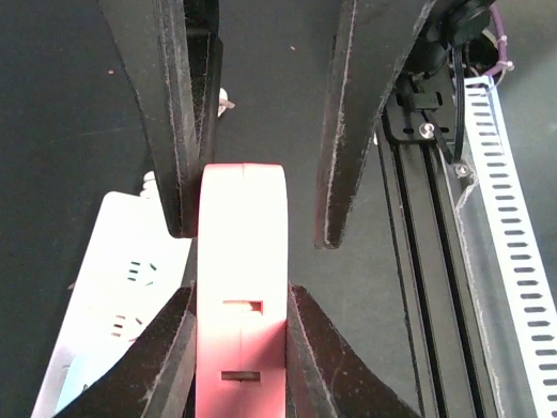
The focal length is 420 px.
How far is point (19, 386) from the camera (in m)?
0.327
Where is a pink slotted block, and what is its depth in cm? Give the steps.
Location: (243, 226)
Edges: (197, 290), (287, 291)
Size in pixels = sqrt((287 - 197)^2 + (291 - 290)^2) = 90 px
Physical size ≈ 1.7 cm
Distance from the camera = focal length * physical size / size in pixels = 420 * 1.7 / 90 = 7.9 cm
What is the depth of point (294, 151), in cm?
41.0
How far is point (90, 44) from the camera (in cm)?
45.1
